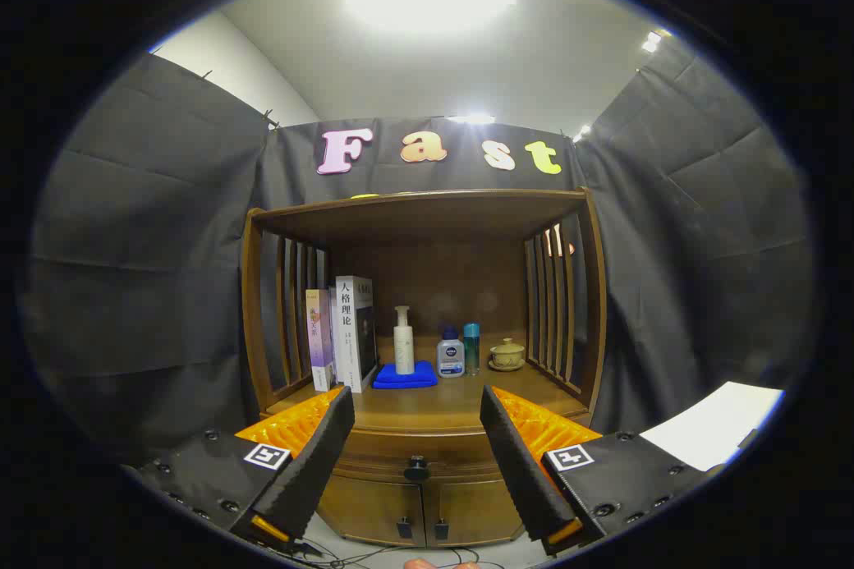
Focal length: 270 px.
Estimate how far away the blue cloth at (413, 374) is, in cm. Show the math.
Real size ≈ 12.1 cm
Endpoints: (376, 376), (434, 373)
Size in pixels = sqrt((434 - 376)^2 + (376 - 373)^2) = 58 px
Distance = focal length * real size / size in pixels = 270 * 12.1 / 58 = 56.3 cm
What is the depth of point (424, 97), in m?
2.203
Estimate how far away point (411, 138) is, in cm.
126.5
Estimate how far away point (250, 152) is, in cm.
96.8
